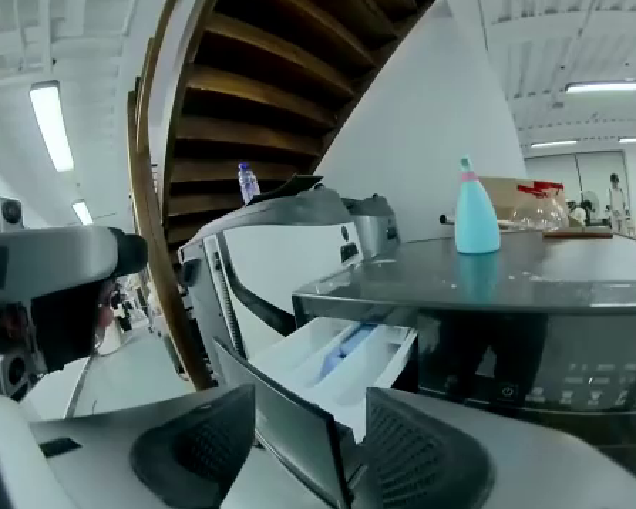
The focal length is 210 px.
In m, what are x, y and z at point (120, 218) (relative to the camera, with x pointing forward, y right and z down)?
(3.597, -4.193, -0.886)

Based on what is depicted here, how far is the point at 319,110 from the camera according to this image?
1528 millimetres

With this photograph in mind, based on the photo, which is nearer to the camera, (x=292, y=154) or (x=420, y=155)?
(x=420, y=155)

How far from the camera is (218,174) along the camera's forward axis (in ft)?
4.539

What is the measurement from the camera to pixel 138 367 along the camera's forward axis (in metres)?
1.918

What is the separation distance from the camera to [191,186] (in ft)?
4.424

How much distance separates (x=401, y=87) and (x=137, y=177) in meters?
1.982

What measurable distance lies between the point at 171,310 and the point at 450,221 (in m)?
1.660

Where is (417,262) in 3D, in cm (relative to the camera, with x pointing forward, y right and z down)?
(36.8, 18.0, 1.2)

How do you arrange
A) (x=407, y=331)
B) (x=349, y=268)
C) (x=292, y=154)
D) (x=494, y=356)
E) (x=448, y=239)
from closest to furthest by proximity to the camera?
(x=494, y=356) < (x=407, y=331) < (x=349, y=268) < (x=448, y=239) < (x=292, y=154)

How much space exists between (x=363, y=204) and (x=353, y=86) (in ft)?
3.470

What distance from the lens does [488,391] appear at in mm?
140

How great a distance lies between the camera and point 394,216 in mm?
1462

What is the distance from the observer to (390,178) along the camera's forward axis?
1580 mm

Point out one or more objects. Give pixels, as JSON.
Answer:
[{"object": "wooden staircase", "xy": [285, 49]}]

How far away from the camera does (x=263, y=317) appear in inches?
23.69

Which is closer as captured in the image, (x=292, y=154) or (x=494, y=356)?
(x=494, y=356)

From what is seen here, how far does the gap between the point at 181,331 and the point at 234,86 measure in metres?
1.578
